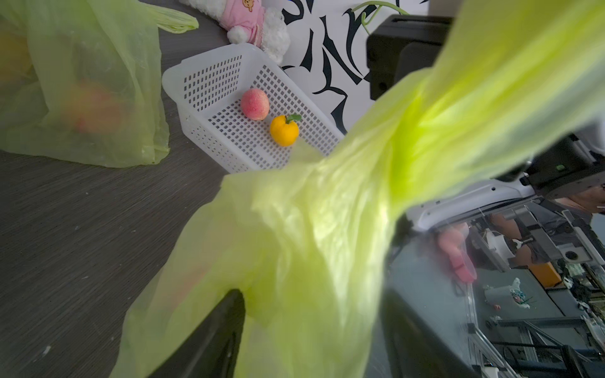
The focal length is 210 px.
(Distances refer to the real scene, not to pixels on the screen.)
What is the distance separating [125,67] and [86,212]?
17.2cm

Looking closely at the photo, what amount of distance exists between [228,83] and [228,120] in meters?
0.074

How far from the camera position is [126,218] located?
28.2cm

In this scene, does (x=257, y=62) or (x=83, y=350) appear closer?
(x=83, y=350)

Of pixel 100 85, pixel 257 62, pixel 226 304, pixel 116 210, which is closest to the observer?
pixel 226 304

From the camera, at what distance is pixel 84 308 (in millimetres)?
227

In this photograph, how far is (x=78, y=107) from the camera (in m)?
0.247

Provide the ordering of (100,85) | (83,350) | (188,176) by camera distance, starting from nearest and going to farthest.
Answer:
(83,350)
(100,85)
(188,176)

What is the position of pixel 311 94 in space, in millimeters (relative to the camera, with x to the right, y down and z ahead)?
(12, -302, 781)

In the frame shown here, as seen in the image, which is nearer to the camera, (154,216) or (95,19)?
(95,19)

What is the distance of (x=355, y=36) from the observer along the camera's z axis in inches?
24.93

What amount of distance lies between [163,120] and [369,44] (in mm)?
337

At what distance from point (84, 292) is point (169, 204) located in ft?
0.410

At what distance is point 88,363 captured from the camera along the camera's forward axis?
21.4 cm

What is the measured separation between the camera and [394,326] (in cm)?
7.8

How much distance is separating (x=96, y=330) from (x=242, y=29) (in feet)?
2.111

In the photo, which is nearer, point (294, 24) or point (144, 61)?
point (144, 61)

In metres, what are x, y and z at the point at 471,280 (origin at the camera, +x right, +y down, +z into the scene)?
(0.610, 0.345, 0.788)

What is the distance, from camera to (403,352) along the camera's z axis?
74mm

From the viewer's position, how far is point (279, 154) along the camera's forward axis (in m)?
0.507

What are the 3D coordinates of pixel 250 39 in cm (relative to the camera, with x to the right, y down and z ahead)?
(-16.4, -38.1, 60.4)

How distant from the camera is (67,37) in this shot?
209 millimetres
